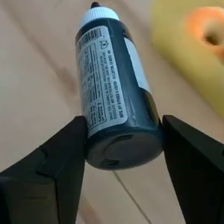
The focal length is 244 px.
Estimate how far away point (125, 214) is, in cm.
21.0
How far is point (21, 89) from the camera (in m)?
0.26
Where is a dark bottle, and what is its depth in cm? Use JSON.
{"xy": [111, 97], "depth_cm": 10.4}
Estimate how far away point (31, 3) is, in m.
0.30
